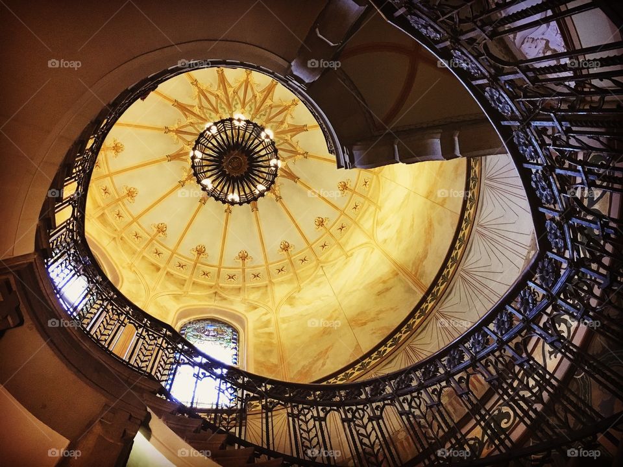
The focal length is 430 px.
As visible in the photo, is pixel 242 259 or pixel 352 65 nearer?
pixel 352 65

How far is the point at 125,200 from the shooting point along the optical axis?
562 inches

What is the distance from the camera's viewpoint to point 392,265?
12617 millimetres

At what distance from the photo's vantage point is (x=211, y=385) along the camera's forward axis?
10266mm

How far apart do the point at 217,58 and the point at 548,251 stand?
4.57 metres

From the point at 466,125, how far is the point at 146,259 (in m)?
10.9

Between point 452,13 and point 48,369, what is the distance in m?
5.73

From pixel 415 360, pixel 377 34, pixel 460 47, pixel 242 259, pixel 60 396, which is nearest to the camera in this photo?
pixel 460 47

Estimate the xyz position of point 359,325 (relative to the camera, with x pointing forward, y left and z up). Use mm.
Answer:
(12141, -1358, -2598)

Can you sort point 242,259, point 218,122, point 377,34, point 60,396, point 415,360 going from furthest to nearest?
point 242,259
point 218,122
point 415,360
point 377,34
point 60,396

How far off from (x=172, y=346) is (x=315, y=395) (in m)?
2.37

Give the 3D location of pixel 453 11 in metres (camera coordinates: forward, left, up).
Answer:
(3.64, -1.20, 1.87)

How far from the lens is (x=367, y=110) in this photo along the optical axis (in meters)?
7.29

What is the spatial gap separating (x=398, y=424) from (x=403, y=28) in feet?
23.3

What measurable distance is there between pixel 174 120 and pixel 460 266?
10.3 meters

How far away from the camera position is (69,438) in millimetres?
4660

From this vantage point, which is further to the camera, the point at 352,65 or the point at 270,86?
the point at 270,86

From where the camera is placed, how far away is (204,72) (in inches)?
555

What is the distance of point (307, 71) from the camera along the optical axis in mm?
5746

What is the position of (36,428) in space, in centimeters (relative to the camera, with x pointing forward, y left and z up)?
(465, 296, -210)

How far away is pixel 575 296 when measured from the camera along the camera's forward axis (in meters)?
4.21

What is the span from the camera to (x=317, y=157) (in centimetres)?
1525

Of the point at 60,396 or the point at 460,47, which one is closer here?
the point at 460,47
